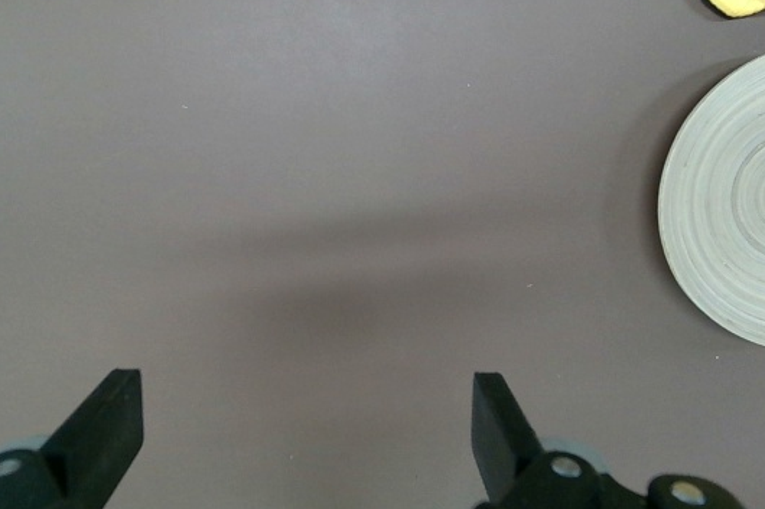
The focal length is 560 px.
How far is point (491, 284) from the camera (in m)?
0.566
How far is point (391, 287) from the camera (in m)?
0.567
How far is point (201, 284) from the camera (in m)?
0.571
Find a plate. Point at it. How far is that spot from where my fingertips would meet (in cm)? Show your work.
Where the fingertips would meet: at (310, 383), depth ≈ 16.4 cm
Plate: at (731, 195), depth ≈ 53.5 cm
Ahead = object depth - fingertip depth = 53.5 - 16.4 = 37.1 cm
Right of the fingertips ≈ 38.3 cm
Down from the fingertips ≈ -4.0 cm
Distance = √(ahead² + right² + down²) = √(37.1² + 38.3² + (-4.0)²) = 53.5 cm
